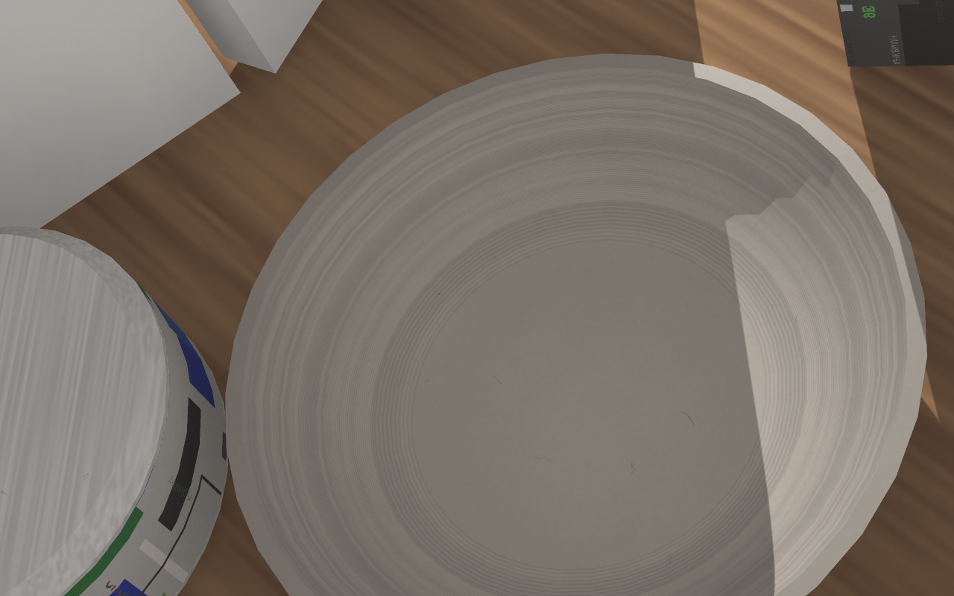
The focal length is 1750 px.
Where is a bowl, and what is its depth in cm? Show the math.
Location: (580, 346)
Opposite edges: (239, 324), (925, 324)
Size in the image = 925 - 239 = 686 px
Real size ≈ 11.9 cm
Distance from the camera = focal length · real size / size in the image = 1750 · 11.9 / 686 = 30.4 cm
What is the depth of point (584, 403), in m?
0.31
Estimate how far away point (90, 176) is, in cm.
36.7
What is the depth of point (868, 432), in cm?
27.7
